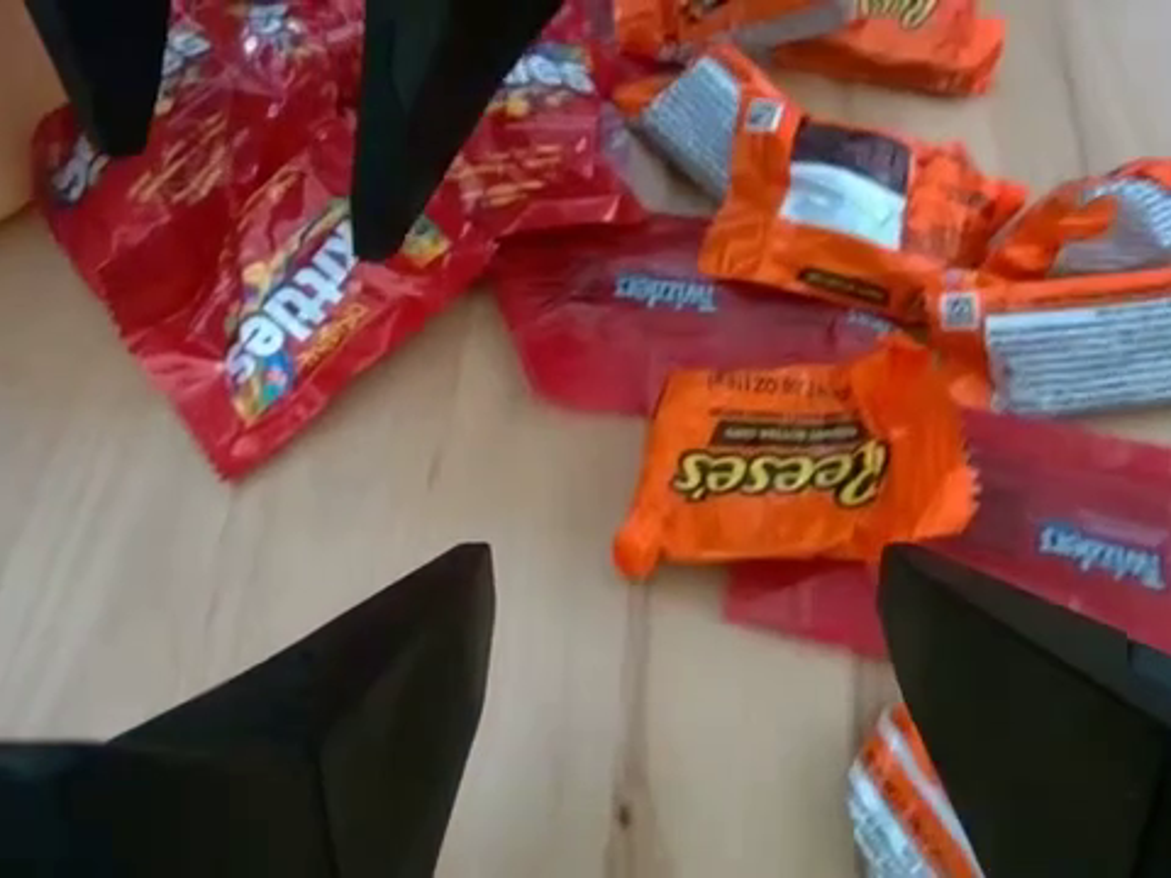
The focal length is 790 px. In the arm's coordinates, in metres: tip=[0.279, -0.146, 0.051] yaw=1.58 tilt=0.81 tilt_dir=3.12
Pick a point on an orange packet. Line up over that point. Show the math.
Orange packet: pixel (806, 459)
Spot straight below the gripper: (669, 670)
Error right in the picture ~ 0.028 m
Error up in the picture ~ 0.041 m
Picture right, in the arm's axes = (cos(yaw), sin(yaw)) = (cos(1.58), sin(1.58)) = (-0.009, 1.000)
Picture up, in the arm's axes = (-sin(yaw), cos(yaw)) = (-1.000, -0.009)
Move = error right * picture right + error up * picture up = 0.028 * (-0.009, 1.000) + 0.041 * (-1.000, -0.009) = (-0.041, 0.028) m
New position = tip + move = (0.279, -0.146) + (-0.041, 0.028) = (0.238, -0.118) m
Distance to move = sqrt((-0.041)**2 + 0.028**2) = 0.050 m
Lined up before moving (within 0.02 m)? 0.050 >= 0.02, so no
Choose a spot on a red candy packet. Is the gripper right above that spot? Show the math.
Red candy packet: pixel (1120, 523)
Spot straight below the gripper: (669, 670)
Error right in the picture ~ 0.096 m
Error up in the picture ~ 0.028 m
Picture right, in the arm's axes = (cos(yaw), sin(yaw)) = (cos(1.58), sin(1.58)) = (-0.009, 1.000)
Picture up, in the arm's axes = (-sin(yaw), cos(yaw)) = (-1.000, -0.009)
Move = error right * picture right + error up * picture up = 0.096 * (-0.009, 1.000) + 0.028 * (-1.000, -0.009) = (-0.029, 0.096) m
New position = tip + move = (0.279, -0.146) + (-0.029, 0.096) = (0.250, -0.050) m
Distance to move = sqrt((-0.029)**2 + 0.096**2) = 0.100 m
Lined up (within 0.02 m)? 0.100 >= 0.02, so no
